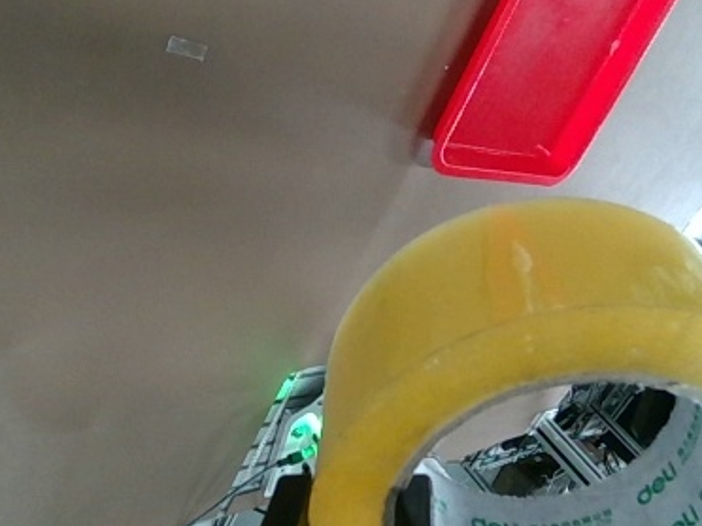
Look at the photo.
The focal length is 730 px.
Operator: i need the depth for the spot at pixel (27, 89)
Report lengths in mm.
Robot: Somewhere near 514 millimeters.
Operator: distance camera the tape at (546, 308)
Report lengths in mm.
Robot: Somewhere near 120 millimeters.
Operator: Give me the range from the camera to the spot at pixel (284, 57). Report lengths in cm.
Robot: It's about 61.3 centimeters away.
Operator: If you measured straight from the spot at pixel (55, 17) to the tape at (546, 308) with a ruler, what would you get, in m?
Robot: Around 0.470 meters.
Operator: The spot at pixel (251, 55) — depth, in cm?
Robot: I'd say 59.6 centimeters.
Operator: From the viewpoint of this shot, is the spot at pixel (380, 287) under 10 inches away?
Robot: Yes.
